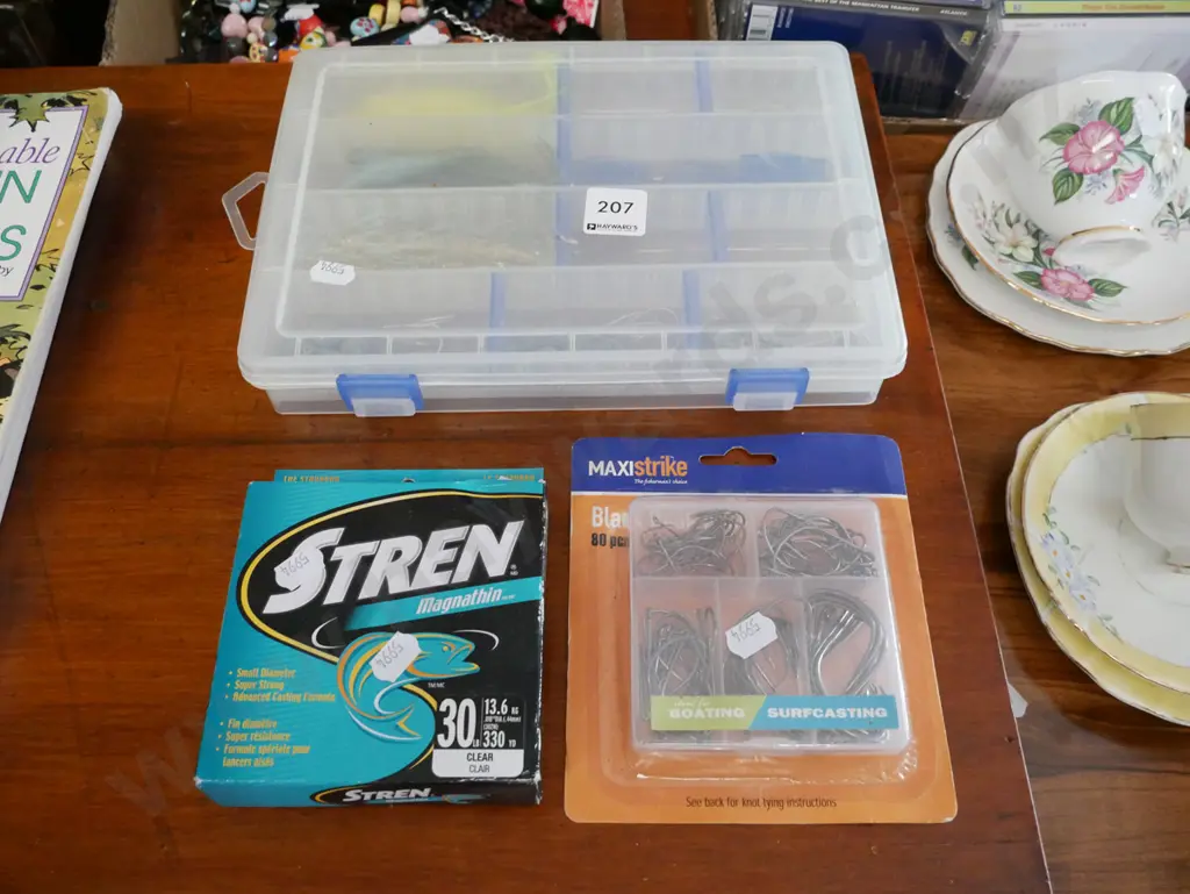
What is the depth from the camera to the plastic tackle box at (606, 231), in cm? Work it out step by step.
Edges: (231, 227), (884, 218)
Actual span parallel to the image plane: about 29.8 cm
Span in pixels = sqrt((884 - 231)^2 + (227 - 218)^2) = 653 px
Focal length: about 1170 px
Depth = focal length * actual span / span in pixels = 1170 * 29.8 / 653 = 53.4 cm
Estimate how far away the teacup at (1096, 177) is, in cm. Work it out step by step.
Edges: (982, 142), (1183, 142)
Actual span parallel to the image plane: about 9.2 cm
Span in pixels = 1183 - 982 = 201 px
Depth = focal length * actual span / span in pixels = 1170 * 9.2 / 201 = 53.6 cm
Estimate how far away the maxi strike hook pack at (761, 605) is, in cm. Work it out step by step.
Edges: (569, 637), (931, 639)
Actual span parallel to the image plane: about 13.7 cm
Span in pixels = sqrt((931 - 569)^2 + (639 - 637)^2) = 362 px
Depth = focal length * actual span / span in pixels = 1170 * 13.7 / 362 = 44.3 cm
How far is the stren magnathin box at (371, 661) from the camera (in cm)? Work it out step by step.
Edges: (217, 641), (542, 641)
Actual span parallel to the image plane: about 12.2 cm
Span in pixels = 542 - 217 = 325 px
Depth = focal length * actual span / span in pixels = 1170 * 12.2 / 325 = 43.9 cm
